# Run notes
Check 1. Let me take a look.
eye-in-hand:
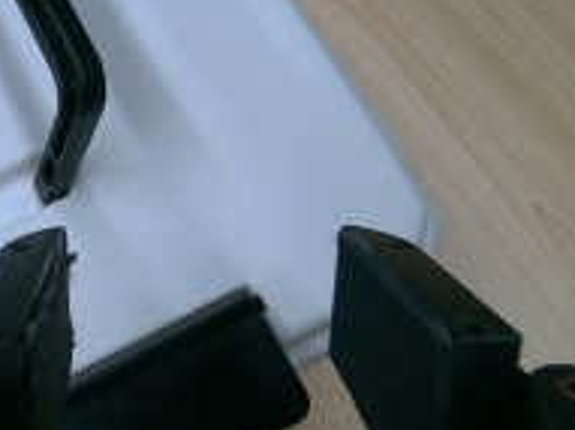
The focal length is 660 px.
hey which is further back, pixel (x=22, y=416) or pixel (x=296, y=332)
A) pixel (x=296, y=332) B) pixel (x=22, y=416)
A
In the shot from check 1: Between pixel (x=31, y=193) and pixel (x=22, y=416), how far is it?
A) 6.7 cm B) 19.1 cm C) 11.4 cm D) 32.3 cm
C
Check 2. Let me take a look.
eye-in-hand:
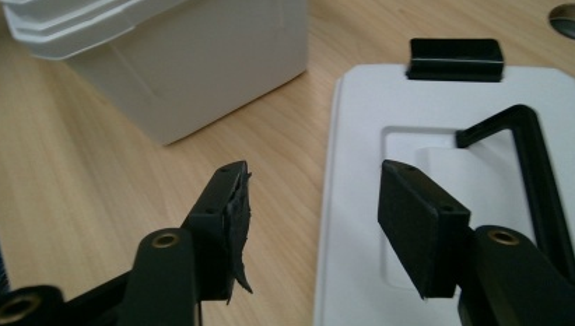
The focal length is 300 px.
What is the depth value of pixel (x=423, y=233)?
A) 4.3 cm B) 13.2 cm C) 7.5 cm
C
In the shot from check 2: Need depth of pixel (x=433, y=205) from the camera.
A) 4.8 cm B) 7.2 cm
B
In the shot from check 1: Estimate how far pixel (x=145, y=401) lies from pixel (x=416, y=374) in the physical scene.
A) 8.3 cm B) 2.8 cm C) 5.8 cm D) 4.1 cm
A
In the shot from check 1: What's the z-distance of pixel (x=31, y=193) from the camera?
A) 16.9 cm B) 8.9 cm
A
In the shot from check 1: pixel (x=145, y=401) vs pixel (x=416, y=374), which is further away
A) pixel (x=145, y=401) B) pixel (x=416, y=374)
A
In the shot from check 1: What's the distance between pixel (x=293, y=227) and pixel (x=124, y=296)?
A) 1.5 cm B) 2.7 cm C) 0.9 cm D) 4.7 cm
D
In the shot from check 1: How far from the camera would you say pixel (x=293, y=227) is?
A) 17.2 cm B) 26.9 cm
A
